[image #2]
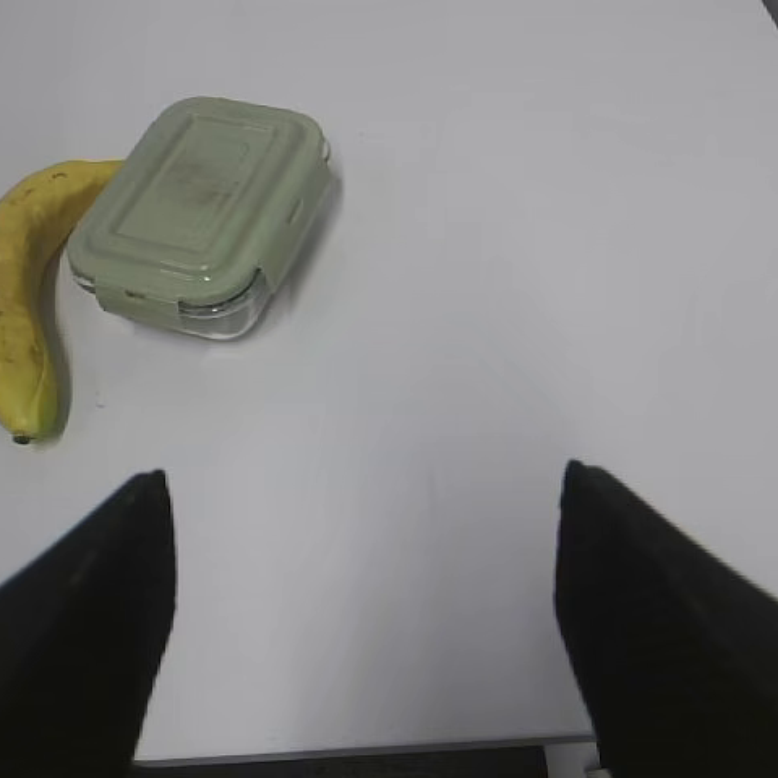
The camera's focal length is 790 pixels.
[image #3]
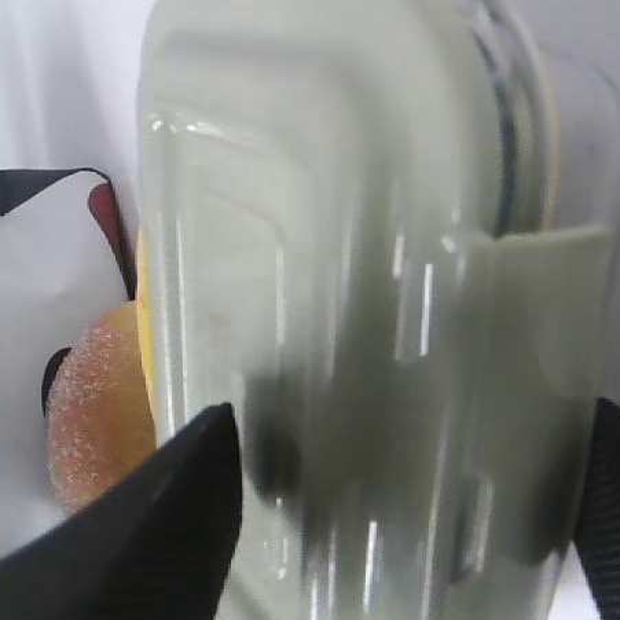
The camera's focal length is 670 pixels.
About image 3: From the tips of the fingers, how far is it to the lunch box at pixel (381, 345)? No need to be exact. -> 0.04 metres
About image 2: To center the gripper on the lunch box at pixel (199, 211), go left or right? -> Left
